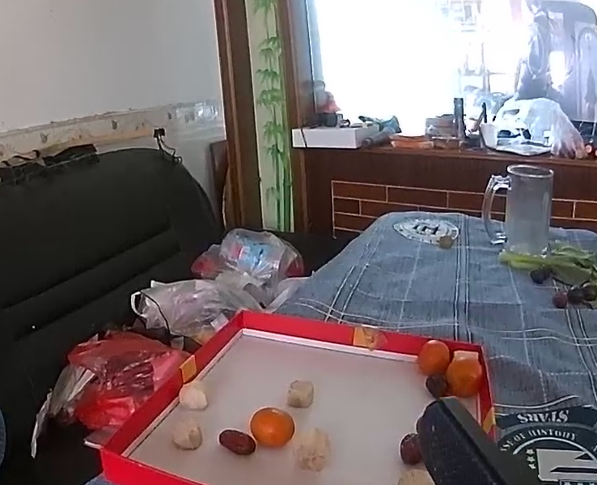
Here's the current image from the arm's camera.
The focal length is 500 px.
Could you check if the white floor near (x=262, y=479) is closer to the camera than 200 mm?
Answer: no
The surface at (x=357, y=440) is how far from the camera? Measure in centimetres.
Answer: 34.9 cm.
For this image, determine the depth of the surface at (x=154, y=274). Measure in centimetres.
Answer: 122.4 cm from the camera.
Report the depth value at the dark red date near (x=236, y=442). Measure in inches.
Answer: Around 12.8 in.
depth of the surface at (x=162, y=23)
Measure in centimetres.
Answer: Estimated at 159.3 cm.
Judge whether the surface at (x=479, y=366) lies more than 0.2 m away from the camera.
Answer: yes
